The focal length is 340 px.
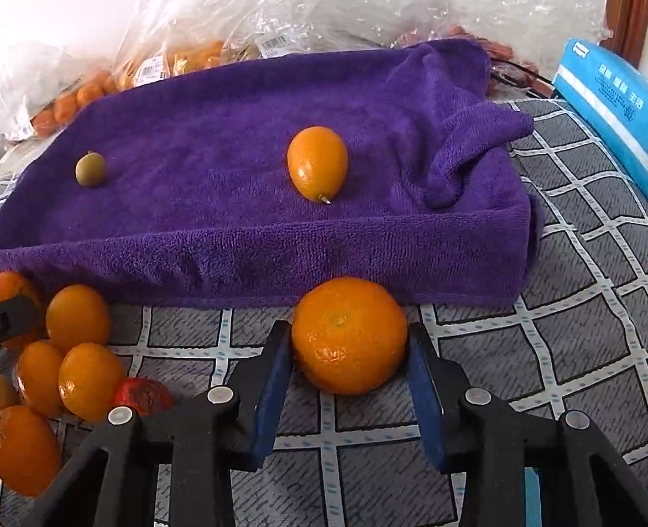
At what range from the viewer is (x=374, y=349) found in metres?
0.10

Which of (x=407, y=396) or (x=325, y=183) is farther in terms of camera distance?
(x=325, y=183)

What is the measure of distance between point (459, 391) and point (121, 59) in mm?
478

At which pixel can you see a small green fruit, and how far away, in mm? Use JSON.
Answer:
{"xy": [89, 170], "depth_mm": 198}

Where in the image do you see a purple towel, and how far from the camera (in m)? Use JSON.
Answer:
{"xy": [243, 211], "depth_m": 0.176}

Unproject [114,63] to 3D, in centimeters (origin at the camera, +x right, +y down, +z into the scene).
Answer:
(-27.8, -24.9, 32.2)

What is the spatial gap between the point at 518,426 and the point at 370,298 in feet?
0.19

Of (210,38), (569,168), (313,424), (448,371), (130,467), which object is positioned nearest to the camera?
(130,467)

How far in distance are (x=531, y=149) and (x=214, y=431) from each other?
23.8 cm

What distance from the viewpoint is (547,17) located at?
9.70 inches

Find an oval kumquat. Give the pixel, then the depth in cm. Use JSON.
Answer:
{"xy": [318, 163], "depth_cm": 16.1}

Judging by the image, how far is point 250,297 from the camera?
139mm

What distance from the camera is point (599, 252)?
13.0cm

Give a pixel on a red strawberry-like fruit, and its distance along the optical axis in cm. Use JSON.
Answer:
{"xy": [144, 394], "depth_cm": 10.5}

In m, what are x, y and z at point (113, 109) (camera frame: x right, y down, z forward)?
(-0.204, -0.142, 0.255)

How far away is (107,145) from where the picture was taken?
0.25 m

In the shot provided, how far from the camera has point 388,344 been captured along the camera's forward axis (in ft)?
0.33

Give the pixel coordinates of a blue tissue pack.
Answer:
(635, 128)

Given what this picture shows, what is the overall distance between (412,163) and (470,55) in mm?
149

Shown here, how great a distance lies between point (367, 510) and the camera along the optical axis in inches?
3.49

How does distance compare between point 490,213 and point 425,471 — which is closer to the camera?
point 425,471

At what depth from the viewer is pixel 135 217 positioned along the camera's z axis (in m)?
0.18
